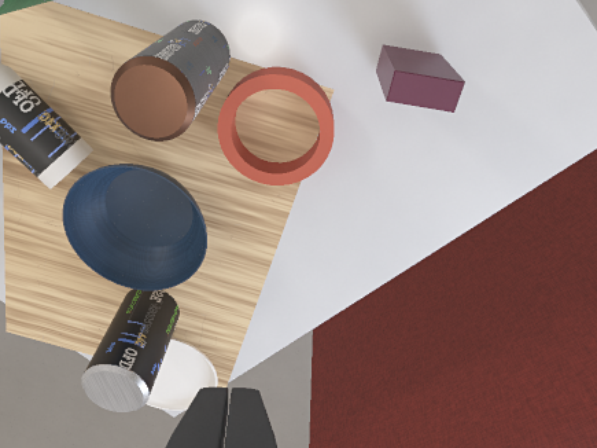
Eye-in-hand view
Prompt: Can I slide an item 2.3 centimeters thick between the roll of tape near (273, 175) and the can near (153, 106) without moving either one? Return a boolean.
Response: False

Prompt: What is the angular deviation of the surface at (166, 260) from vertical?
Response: 32 degrees.

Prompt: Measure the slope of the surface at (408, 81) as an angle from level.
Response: 1 degree.

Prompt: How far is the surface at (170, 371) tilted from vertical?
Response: 90 degrees.

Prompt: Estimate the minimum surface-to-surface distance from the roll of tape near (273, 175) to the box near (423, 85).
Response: 4.4 centimeters.

